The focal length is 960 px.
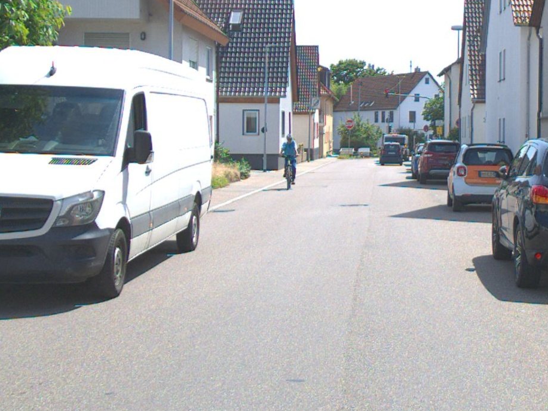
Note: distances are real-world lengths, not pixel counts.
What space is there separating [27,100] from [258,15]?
153 feet

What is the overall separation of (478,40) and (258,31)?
12688 mm

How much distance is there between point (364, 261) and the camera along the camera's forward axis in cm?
1259

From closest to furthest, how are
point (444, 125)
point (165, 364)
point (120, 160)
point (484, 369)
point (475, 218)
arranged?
point (484, 369), point (165, 364), point (120, 160), point (475, 218), point (444, 125)

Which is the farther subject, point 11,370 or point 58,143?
point 58,143

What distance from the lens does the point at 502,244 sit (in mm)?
12726

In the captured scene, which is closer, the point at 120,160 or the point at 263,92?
the point at 120,160

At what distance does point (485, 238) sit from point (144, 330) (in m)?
8.84

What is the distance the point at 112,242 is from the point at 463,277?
159 inches

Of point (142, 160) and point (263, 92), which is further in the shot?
point (263, 92)

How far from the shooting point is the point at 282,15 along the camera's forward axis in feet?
185

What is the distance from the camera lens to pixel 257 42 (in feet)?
182

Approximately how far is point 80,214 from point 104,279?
2.33 feet

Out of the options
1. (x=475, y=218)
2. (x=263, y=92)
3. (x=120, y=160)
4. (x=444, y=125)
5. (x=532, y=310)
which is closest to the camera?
(x=532, y=310)

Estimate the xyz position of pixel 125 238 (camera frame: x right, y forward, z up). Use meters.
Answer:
(-1.53, 10.23, -0.32)

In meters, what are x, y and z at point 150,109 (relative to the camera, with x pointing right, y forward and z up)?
(-1.43, 11.42, 1.07)

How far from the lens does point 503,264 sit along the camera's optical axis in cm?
1234

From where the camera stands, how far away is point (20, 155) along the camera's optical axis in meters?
10.0

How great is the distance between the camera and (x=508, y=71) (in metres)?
38.3

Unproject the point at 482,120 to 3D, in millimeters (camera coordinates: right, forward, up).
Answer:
(11296, 51384, 4356)

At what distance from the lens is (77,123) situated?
1165 centimetres

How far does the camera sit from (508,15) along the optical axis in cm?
3816

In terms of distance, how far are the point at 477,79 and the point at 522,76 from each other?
1703cm
